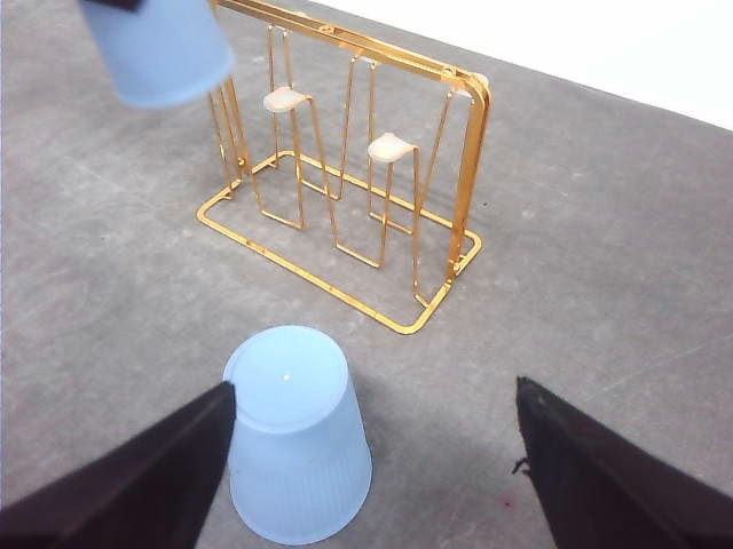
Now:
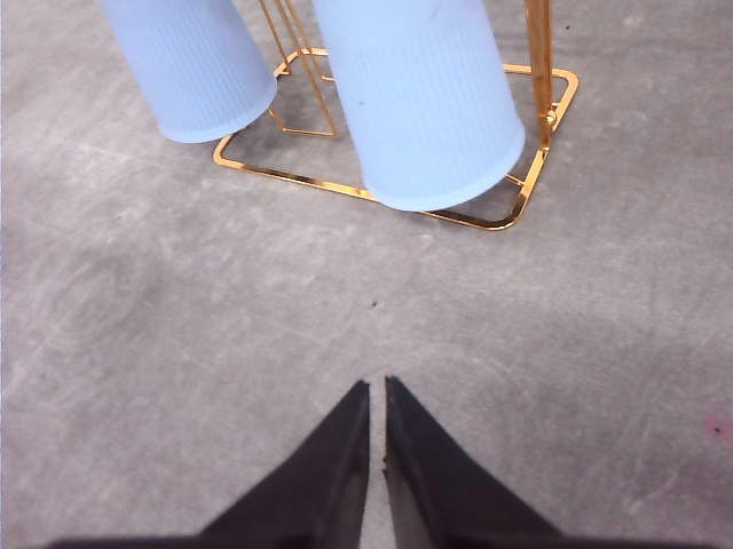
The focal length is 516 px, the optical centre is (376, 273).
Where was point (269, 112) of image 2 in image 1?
[253, 192]
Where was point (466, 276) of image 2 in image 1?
[373, 361]
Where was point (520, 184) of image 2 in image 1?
[426, 306]
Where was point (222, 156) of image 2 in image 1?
[205, 214]
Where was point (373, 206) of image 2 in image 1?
[318, 290]
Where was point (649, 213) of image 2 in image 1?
[503, 350]
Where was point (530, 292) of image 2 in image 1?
[414, 383]
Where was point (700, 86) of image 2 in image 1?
[556, 274]
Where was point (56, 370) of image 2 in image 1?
[17, 351]
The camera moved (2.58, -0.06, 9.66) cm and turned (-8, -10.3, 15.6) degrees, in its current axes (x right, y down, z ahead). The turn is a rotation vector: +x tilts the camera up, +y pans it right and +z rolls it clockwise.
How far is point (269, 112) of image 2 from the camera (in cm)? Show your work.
Same point in image 1: (253, 192)
Lens distortion: small
Without the rotation = (253, 192) rotated by (8, 10.3, -15.6) degrees = (318, 144)
Shift in x = 318 - 269 = 49 px
Pixels from centre = 318 - 376 = -58 px
Depth = (focal length * move right - pixels from centre * move ahead) / shift = (516 * 2.58 - (-58) * 9.66) / 49 = (1331.28 - (-560.28)) / 49 = 1891.56 / 49 = 38.6 cm
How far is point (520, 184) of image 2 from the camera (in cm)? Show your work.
Same point in image 1: (426, 306)
Lens distortion: small
Without the rotation = (426, 306) rotated by (8, 10.3, -15.6) degrees = (519, 206)
Shift in y = 206 - 184 = 22 px
Pixels from centre = 206 - 273 = -67 px
Depth = (focal length * move down - pixels from centre * move ahead) / shift = (516 * (-0.06) - (-67) * 9.66) / 22 = (-30.96 - (-647.22)) / 22 = 616.26 / 22 = 28.0 cm
